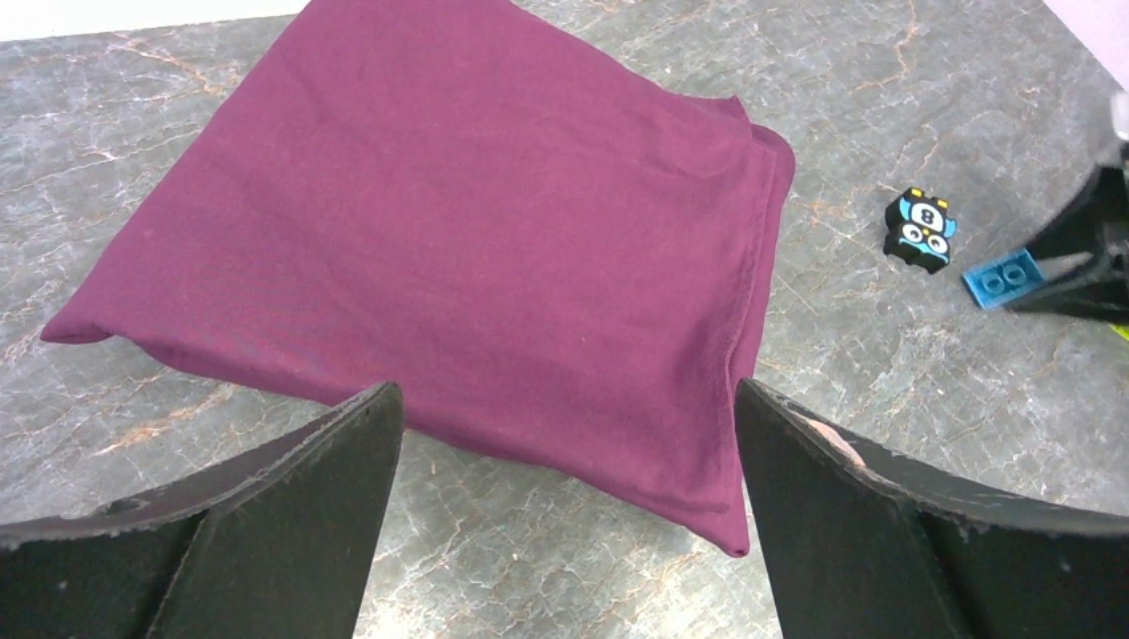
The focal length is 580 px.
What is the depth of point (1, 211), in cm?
37.0
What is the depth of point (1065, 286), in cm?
42.6
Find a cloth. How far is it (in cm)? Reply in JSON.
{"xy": [457, 218], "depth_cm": 35.3}
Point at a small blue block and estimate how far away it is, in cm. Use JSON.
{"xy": [1001, 280], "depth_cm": 47.9}
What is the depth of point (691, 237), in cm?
37.4
